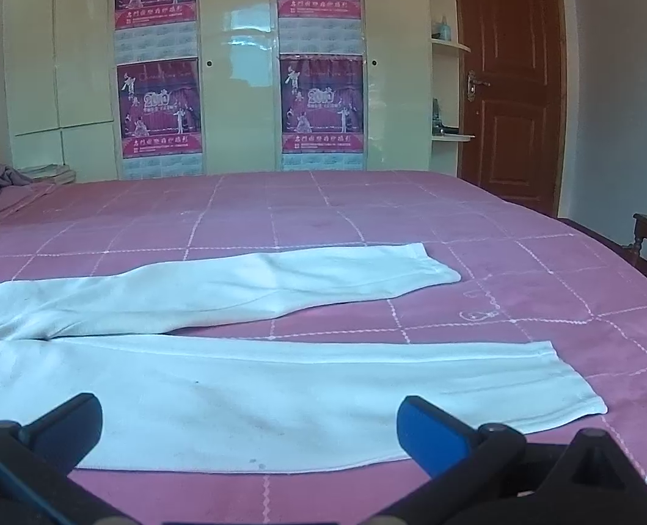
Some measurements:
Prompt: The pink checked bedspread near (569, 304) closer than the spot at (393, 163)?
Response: Yes.

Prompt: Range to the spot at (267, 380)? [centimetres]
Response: 42.9 cm.

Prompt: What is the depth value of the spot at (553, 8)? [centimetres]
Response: 266.5 cm.

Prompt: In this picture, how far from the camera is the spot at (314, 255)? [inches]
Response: 29.8 in.

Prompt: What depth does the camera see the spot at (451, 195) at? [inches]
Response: 47.6 in.

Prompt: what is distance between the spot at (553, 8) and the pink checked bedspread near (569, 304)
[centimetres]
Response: 316.2 cm.

